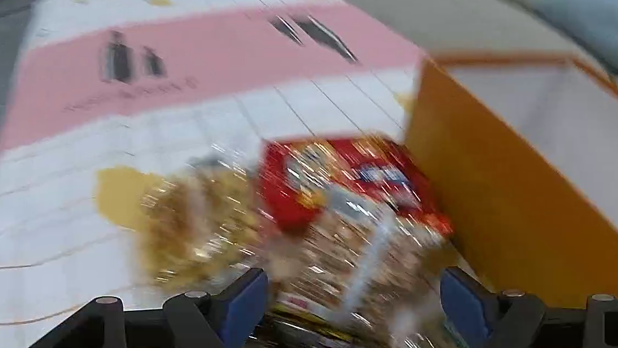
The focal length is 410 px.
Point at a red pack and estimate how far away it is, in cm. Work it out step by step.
Pixel: (371, 166)
Edge pixels: (260, 181), (430, 186)
Apparent size = √((430 - 260)² + (186 - 181)²) = 170 px
Real size ≈ 11.3 cm
Depth = focal length · real size / apparent size = 410 · 11.3 / 170 = 27.3 cm
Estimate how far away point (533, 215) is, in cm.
23.3
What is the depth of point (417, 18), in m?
0.693
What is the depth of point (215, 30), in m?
0.547
